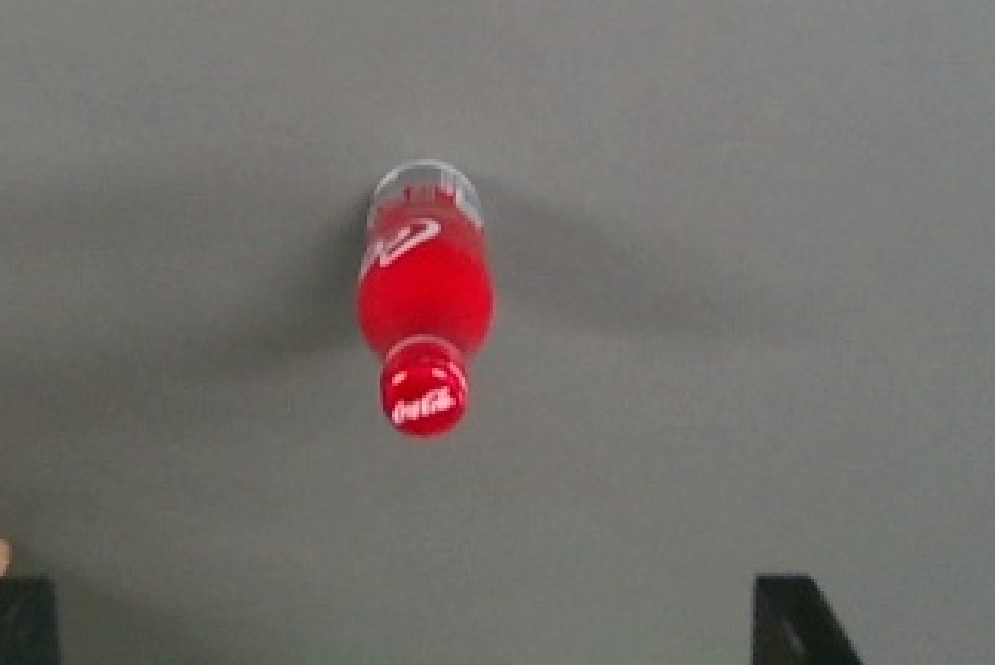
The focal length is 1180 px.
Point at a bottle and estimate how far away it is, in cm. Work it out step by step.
Location: (424, 274)
Opposite edges: (359, 298), (491, 298)
Size in the image = 491 - 359 = 132 px
Physical size ≈ 4.8 cm
Depth = focal length × physical size / size in the image = 1180 × 4.8 / 132 = 42.9 cm
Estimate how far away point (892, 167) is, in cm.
56.0
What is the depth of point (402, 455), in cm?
59.1
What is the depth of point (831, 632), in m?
0.118
